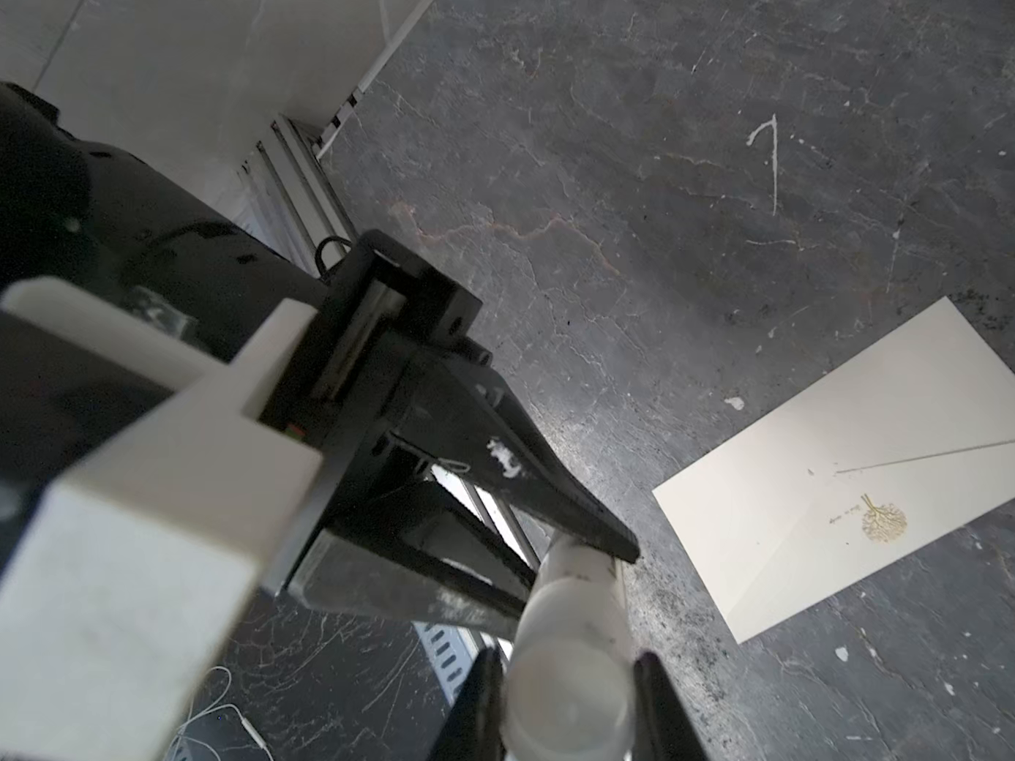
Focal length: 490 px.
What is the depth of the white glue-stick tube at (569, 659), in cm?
8.6
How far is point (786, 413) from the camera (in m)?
0.331
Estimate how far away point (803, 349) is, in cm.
33.2
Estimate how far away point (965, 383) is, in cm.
29.4
